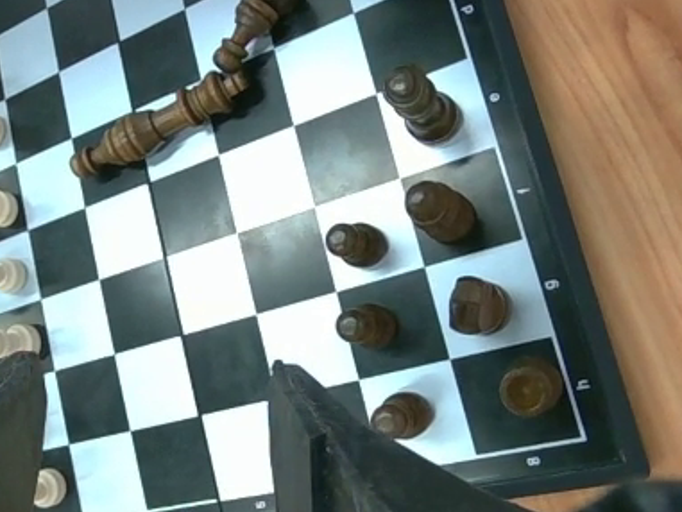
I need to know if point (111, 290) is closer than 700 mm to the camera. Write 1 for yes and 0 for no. 1
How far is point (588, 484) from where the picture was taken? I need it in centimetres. Approximately 24.9 cm.
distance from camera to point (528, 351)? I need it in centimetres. The depth is 25.7 cm.
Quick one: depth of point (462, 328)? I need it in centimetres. The camera is 23.8 cm from point (462, 328).
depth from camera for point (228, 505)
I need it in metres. Roughly 0.282 m.
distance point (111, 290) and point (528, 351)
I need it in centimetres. Around 15.9 cm, point to point.
